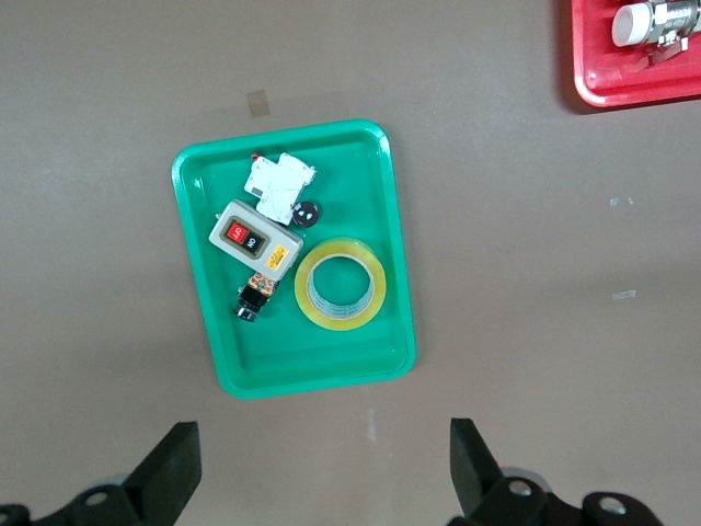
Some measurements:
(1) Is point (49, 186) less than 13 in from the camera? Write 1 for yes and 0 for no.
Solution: 0
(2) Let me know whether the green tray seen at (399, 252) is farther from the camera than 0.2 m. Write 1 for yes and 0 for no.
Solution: 1
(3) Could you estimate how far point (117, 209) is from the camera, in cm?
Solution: 54.1
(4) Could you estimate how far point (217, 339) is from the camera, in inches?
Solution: 21.5
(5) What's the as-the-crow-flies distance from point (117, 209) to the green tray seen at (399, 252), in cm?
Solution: 36.3
